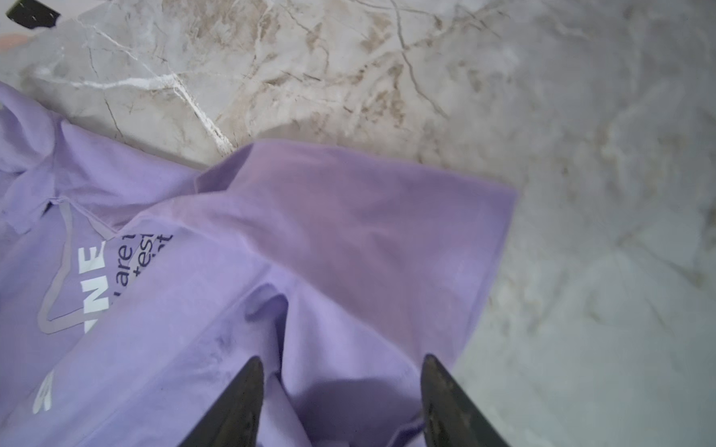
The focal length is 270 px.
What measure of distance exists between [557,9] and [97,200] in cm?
39.5

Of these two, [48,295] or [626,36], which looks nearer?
[626,36]

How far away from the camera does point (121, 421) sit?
0.691ft

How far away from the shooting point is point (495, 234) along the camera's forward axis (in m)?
0.17

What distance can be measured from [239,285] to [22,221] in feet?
1.00

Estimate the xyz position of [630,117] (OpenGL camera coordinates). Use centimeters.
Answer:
(15.3, 5.6, -16.1)

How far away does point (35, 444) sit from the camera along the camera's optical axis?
0.676 feet

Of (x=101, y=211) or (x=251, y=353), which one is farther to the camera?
(x=101, y=211)

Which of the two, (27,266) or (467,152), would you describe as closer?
(467,152)

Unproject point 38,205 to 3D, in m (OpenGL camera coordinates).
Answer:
(-0.334, 0.017, -0.262)

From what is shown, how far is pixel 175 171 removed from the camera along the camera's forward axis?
22.7 cm

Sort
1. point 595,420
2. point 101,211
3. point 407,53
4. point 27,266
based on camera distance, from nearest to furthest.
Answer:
point 595,420, point 407,53, point 101,211, point 27,266

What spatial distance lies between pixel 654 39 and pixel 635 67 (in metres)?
0.02

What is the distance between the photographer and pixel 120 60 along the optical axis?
10.13 inches

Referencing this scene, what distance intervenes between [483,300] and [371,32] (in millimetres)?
191

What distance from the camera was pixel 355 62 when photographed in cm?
20.0

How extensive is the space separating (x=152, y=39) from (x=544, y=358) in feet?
1.31

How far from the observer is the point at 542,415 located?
0.518 ft

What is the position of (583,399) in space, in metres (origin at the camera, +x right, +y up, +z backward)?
(0.120, -0.088, -0.155)

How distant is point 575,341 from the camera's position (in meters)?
0.16

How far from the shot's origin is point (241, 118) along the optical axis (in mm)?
218

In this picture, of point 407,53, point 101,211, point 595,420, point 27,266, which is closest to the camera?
point 595,420

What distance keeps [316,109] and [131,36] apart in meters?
0.23
